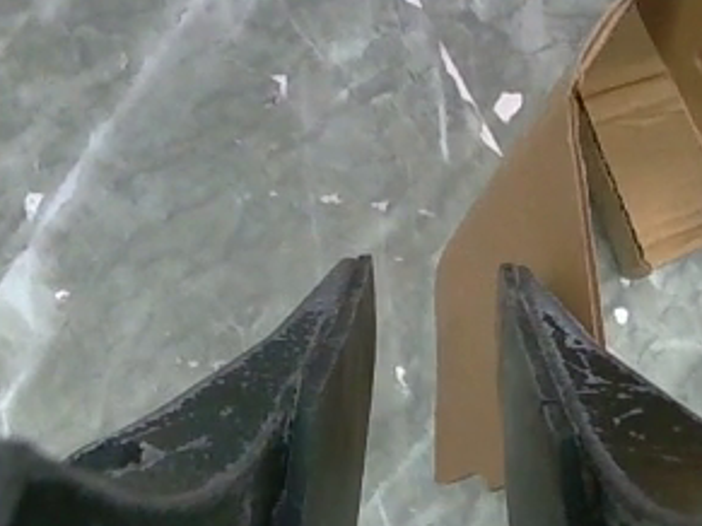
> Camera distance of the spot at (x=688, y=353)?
From the viewpoint of this photo, the spot at (x=688, y=353) is 236 mm away.
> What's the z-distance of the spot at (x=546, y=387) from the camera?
From where the picture was taken, the spot at (x=546, y=387) is about 99 mm away.
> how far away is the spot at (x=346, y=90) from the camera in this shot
The distance from the camera to the spot at (x=346, y=90) is 228 mm.
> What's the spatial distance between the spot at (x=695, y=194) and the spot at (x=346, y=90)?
The straight-line distance between the spot at (x=695, y=194) and the spot at (x=346, y=90) is 87 mm.
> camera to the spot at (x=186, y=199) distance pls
The photo places the spot at (x=186, y=199) at a depth of 216 mm.
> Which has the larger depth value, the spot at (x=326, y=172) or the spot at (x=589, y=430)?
When the spot at (x=326, y=172) and the spot at (x=589, y=430) are compared by camera distance, the farther is the spot at (x=326, y=172).
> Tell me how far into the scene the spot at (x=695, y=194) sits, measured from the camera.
The range from the camera to the spot at (x=695, y=194) is 216 mm.
